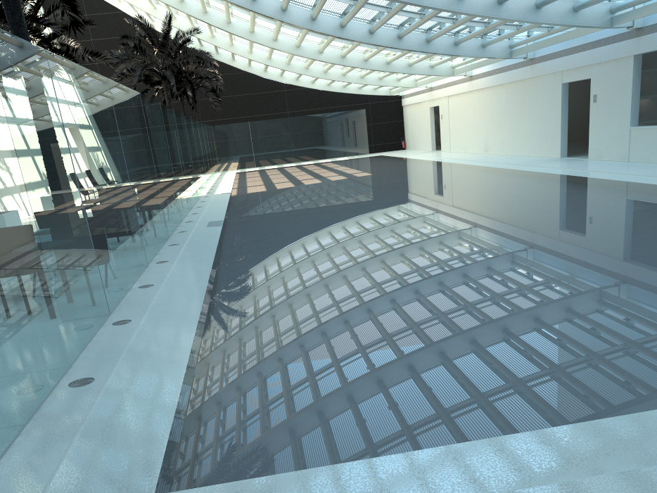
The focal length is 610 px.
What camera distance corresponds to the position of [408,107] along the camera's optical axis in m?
39.5

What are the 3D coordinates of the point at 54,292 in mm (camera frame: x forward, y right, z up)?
(5137, -2268, -388)

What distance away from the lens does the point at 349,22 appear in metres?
21.2

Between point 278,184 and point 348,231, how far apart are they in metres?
13.3

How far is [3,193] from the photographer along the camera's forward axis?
4535 millimetres

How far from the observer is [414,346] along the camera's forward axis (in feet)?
15.8

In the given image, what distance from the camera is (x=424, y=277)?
7.05 m

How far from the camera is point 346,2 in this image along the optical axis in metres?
18.3

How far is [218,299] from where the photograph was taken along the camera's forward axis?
7091 millimetres

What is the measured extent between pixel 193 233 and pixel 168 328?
6814 mm

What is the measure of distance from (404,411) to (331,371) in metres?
0.92

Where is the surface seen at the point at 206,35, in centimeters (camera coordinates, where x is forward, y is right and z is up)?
(3230, -592, 1007)

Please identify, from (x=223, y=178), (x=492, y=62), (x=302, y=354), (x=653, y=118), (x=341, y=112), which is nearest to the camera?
(x=302, y=354)

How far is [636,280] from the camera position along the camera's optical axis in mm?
5949

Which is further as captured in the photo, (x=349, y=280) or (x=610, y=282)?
(x=349, y=280)

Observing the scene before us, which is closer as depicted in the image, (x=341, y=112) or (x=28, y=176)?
(x=28, y=176)

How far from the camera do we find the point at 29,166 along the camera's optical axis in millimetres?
5197

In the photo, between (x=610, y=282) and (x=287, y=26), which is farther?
(x=287, y=26)

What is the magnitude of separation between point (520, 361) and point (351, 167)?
2535cm

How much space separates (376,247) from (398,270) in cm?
164

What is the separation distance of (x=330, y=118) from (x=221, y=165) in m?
7.19

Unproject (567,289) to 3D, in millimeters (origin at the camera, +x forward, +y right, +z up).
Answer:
(5929, 2318, -412)

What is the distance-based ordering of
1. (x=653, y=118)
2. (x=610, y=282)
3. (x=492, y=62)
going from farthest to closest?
(x=492, y=62) > (x=653, y=118) > (x=610, y=282)
